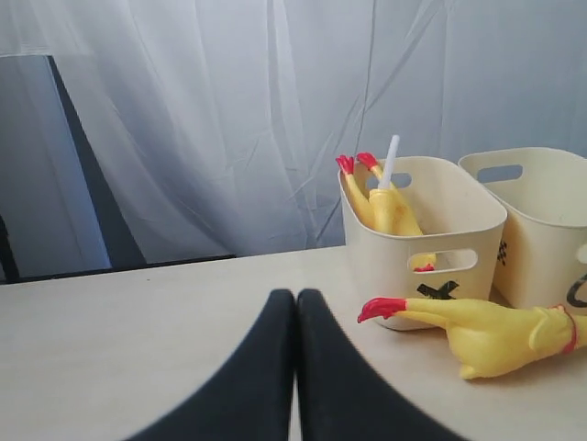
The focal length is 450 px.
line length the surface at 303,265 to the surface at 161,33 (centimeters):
44.4
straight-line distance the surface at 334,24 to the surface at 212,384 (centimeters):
74.1
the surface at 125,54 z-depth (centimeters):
77.7
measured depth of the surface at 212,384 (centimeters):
7.4
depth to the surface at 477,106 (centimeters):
82.8
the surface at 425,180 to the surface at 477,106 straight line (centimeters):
21.1
